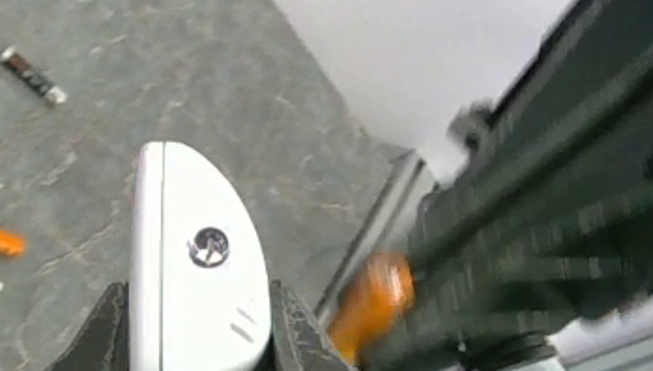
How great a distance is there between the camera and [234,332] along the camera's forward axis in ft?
0.33

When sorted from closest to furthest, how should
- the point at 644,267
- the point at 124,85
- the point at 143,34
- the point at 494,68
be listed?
the point at 644,267
the point at 124,85
the point at 143,34
the point at 494,68

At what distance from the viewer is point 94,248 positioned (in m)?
0.42

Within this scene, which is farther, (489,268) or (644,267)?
(644,267)

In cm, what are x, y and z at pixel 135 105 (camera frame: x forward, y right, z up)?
(50.5, -12.3, 5.1)

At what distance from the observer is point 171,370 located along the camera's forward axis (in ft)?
0.32

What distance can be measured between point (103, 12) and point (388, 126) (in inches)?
14.96

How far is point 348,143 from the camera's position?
73.5 cm

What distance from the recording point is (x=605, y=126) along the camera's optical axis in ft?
0.67

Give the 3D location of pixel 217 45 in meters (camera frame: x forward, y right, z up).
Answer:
(0.628, -0.087, 0.109)

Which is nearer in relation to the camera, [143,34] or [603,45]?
[603,45]

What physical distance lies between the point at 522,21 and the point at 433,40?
0.268ft

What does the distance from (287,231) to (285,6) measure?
12.36 inches

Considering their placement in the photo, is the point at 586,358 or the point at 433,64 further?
the point at 586,358

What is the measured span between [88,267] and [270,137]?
0.24m

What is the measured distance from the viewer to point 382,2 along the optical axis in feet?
2.59

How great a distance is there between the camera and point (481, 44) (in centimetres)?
78.4

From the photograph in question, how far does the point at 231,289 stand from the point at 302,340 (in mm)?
16

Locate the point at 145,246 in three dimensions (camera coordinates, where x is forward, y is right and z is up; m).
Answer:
(0.102, -0.024, -0.008)

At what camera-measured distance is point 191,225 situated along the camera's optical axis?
105 mm

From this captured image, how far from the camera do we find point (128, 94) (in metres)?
0.50

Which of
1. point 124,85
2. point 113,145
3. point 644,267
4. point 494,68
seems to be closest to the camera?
point 644,267

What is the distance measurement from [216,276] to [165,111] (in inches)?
17.34
